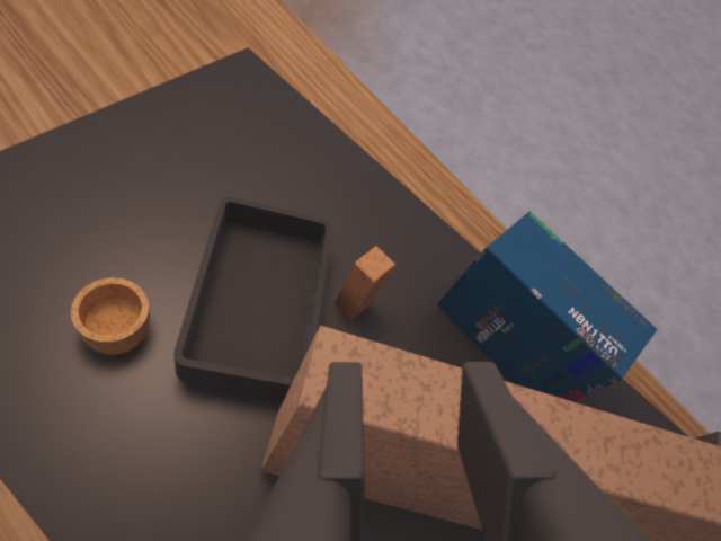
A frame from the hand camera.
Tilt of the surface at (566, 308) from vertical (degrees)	90
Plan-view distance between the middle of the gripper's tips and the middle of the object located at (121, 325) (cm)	15
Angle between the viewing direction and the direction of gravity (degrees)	34
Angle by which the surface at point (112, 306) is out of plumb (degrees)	89
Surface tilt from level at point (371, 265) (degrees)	0
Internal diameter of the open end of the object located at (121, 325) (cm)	3
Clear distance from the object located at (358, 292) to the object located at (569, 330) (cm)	5
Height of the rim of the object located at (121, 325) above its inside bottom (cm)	2
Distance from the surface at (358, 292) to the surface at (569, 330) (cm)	13
